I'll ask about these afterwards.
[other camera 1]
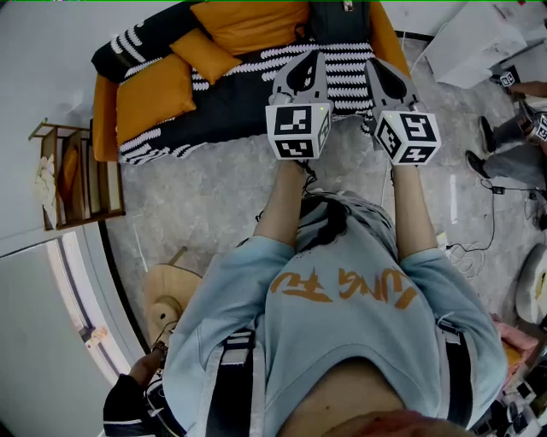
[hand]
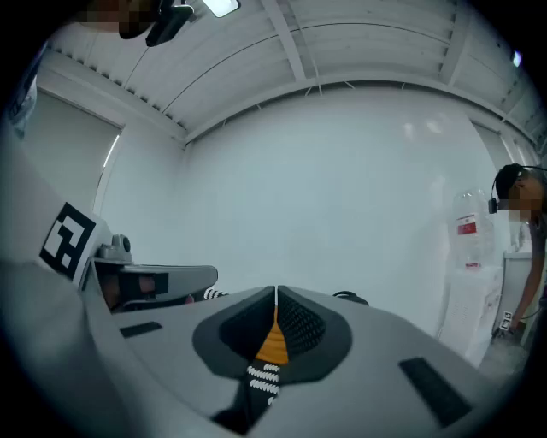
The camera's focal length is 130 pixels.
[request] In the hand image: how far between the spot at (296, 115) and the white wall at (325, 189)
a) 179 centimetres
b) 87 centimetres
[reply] b) 87 centimetres
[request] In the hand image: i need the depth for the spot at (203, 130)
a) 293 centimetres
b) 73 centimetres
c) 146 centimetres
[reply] c) 146 centimetres
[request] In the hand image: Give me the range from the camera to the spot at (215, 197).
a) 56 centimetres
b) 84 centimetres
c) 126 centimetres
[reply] c) 126 centimetres
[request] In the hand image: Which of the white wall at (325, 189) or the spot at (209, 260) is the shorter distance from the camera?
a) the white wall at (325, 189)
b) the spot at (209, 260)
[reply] a) the white wall at (325, 189)
